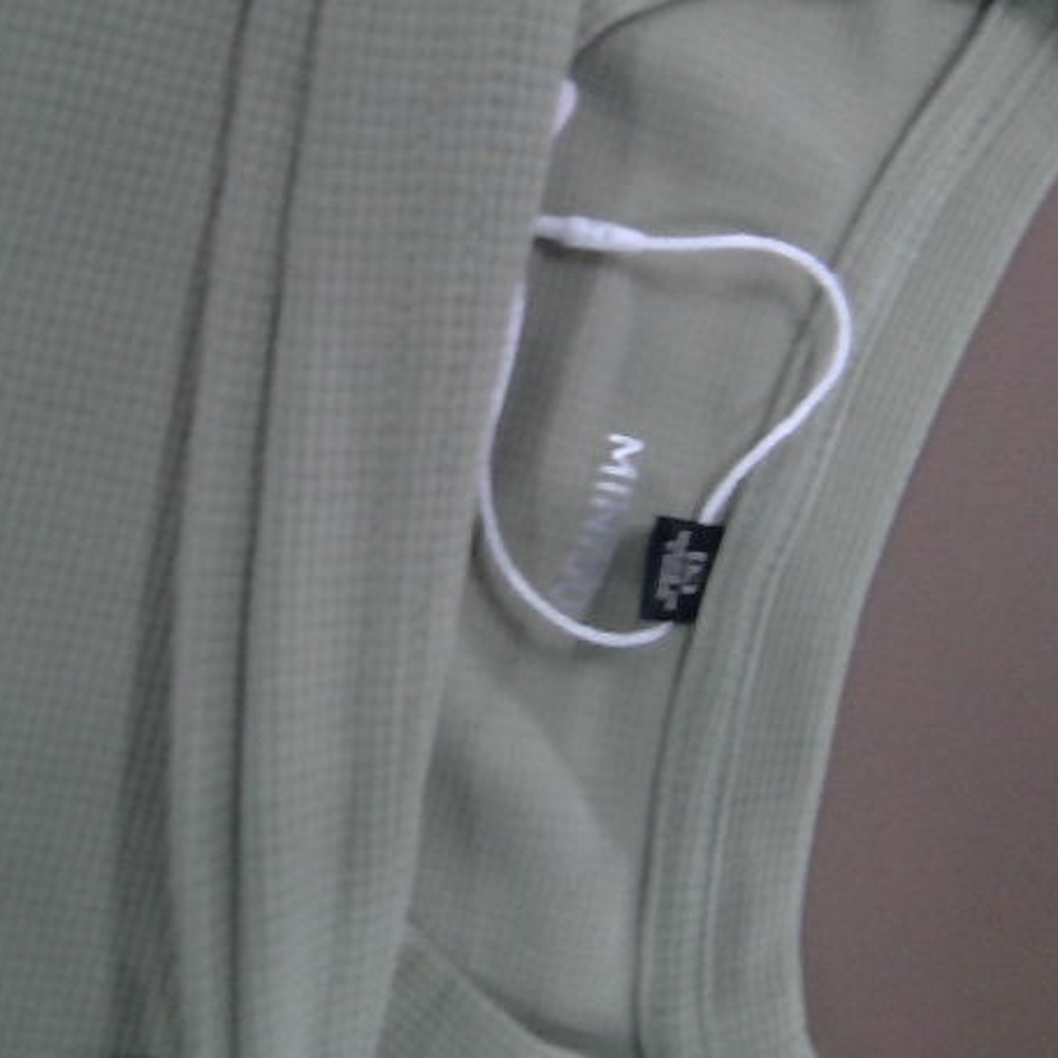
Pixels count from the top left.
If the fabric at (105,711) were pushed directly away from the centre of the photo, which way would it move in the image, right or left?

left

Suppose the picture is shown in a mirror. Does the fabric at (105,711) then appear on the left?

no

